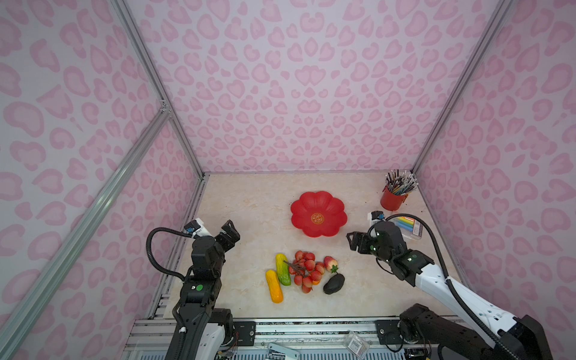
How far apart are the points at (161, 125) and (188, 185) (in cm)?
36.9
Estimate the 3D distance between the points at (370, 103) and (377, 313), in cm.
83.6
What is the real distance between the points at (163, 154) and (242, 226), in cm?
45.3
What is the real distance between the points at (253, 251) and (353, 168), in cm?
70.4
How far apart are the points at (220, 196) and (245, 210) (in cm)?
16.4
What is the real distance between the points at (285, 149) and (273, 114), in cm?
20.1
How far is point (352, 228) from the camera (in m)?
1.01
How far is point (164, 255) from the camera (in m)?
0.96
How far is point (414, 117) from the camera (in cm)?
102.6
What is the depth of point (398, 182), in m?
0.94
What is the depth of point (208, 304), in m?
0.53
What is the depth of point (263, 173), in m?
1.25
